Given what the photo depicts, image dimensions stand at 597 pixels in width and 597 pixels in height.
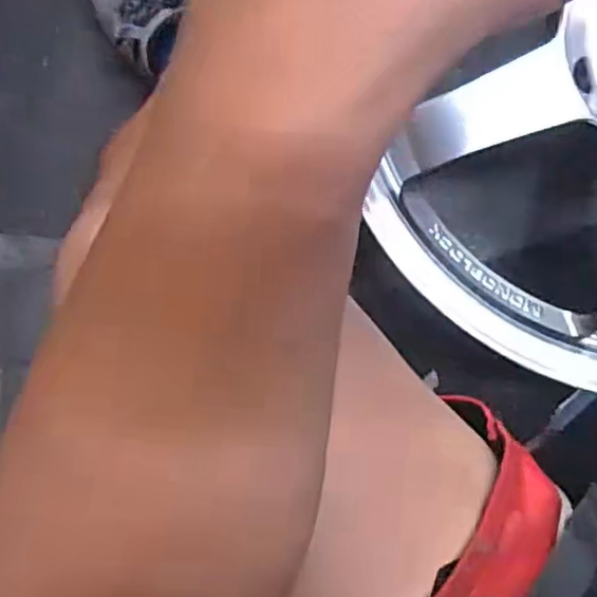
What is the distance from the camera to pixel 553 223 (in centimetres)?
64.3

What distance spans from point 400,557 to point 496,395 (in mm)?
420

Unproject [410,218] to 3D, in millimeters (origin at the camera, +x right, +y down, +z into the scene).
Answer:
(86, -62, 484)

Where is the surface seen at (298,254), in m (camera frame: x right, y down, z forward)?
(0.001, -0.011, 0.158)

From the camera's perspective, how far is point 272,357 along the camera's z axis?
175mm

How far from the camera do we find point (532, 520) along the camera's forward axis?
34.2 cm

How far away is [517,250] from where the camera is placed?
2.164 ft

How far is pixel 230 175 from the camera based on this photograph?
0.14m

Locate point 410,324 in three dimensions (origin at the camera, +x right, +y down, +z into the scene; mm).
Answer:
(125, 24, 708)

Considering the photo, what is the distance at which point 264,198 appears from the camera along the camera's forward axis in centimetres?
14.5

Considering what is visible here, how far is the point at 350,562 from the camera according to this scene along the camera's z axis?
31.6cm

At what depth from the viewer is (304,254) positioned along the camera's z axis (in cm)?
15.9

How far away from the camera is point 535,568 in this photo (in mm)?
326
